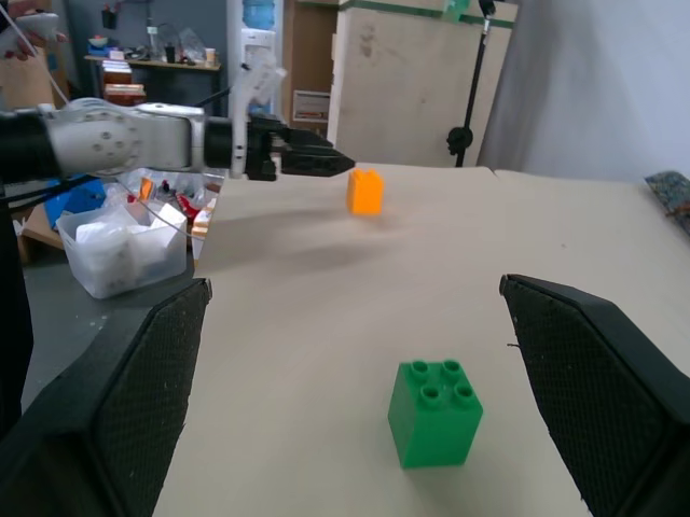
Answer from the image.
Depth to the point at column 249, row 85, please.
36.2 centimetres
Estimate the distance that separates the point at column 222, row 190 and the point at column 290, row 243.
15.1 centimetres
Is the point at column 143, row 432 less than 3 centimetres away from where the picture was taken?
Nope
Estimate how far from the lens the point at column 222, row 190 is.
49.8 centimetres
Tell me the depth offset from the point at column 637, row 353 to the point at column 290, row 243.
33.2 centimetres
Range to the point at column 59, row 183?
36.5 centimetres
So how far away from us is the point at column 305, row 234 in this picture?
41.8 centimetres
